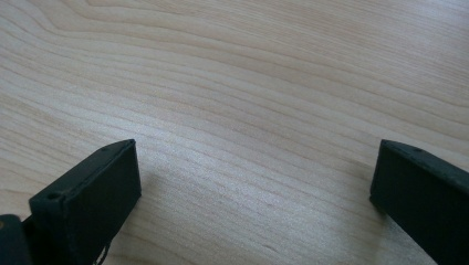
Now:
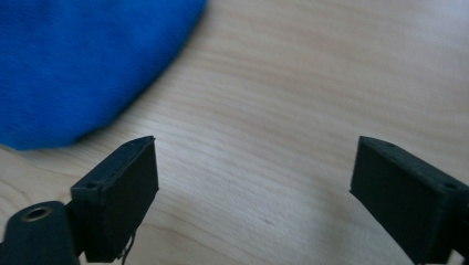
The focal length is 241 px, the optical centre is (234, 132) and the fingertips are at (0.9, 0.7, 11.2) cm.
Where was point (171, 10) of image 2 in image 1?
out of view
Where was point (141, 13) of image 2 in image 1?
out of view
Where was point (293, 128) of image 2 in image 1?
[297, 127]
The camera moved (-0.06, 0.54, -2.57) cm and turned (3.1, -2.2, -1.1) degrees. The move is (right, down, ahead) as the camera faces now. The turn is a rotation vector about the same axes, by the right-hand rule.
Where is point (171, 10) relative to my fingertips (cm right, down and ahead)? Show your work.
Same point in image 1: out of view, so can't triangulate
Depth ≈ 16.2 cm
Right of the camera = (x − centre x) × depth / focal length = (171 − 234) × 16.2 / 241 = -4.2 cm
Down from the camera = (y − centre y) × depth / focal length = (10 − 132) × 16.2 / 241 = -8.2 cm
Offset = (right, down, depth) − fingertips = (-4.2, -8.2, 16.2) − (0.9, 0.7, 11.2) = (-5.1, -8.9, 5.0) cm
Between the fingers? no
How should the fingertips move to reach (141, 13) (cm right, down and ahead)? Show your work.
Same point in image 1: out of view, so can't triangulate
Depth ≈ 15.8 cm
Right of the camera = (x − centre x) × depth / focal length = (141 − 234) × 15.8 / 241 = -6.1 cm
Down from the camera = (y − centre y) × depth / focal length = (13 − 132) × 15.8 / 241 = -7.8 cm
Offset = (right, down, depth) − fingertips = (-6.1, -7.8, 15.8) − (0.9, 0.7, 11.2) = (-7.0, -8.5, 4.6) cm
Between the fingers? no
